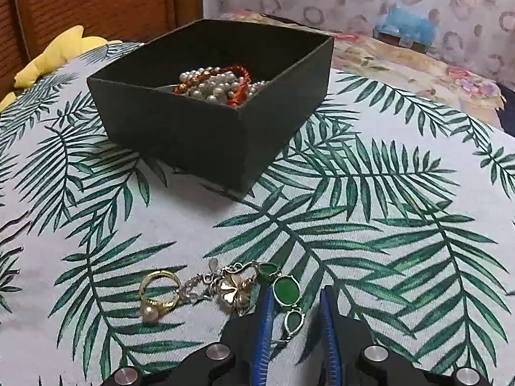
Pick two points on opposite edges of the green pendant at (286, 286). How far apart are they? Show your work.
Physical size ≈ 1.4 cm
Edges: (286, 275), (286, 306)
Size in the image = 306 - 275 = 31 px
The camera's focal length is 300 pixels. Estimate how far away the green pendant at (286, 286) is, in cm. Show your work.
Distance = focal length × physical size / size in the image = 300 × 1.4 / 31 = 13.5 cm
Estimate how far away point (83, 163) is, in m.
0.178
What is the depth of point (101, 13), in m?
0.714
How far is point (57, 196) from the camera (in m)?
0.158
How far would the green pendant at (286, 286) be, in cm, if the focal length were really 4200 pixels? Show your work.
Distance = focal length × physical size / size in the image = 4200 × 1.4 / 31 = 189.7 cm
